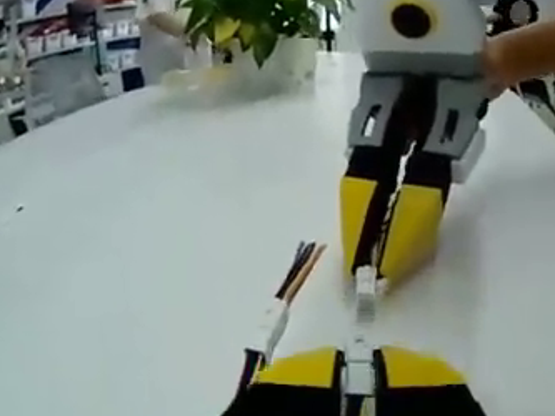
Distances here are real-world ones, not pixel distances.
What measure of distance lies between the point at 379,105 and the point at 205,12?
2.004 feet

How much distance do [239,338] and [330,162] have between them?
8.78 inches

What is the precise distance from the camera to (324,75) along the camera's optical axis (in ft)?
2.99

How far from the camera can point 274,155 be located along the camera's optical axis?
37.6cm

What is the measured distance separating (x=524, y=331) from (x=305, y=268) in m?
0.12

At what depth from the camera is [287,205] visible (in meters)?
0.27

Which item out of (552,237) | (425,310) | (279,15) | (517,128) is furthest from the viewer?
(279,15)

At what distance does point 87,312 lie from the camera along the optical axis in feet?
0.60

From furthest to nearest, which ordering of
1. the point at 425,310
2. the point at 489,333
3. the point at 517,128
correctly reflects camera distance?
the point at 517,128 > the point at 425,310 > the point at 489,333

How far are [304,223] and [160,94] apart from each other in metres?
0.86

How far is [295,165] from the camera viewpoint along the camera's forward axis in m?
0.34

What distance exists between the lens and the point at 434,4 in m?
0.15

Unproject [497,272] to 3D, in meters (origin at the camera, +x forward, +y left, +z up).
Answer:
(0.166, -0.120, -0.038)

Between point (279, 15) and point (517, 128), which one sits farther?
point (279, 15)

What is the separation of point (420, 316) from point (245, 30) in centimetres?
60.2

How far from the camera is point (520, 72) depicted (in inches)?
9.34

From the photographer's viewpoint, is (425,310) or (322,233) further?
(322,233)

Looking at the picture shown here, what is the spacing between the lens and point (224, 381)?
5.40 inches

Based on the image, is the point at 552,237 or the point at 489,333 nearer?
the point at 489,333

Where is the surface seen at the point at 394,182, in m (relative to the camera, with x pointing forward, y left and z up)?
(0.193, -0.066, 0.015)

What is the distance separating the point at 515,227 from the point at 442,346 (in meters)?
0.12

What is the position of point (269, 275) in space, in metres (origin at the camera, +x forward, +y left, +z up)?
(0.198, 0.006, -0.038)

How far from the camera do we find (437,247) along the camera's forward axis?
19.7 cm
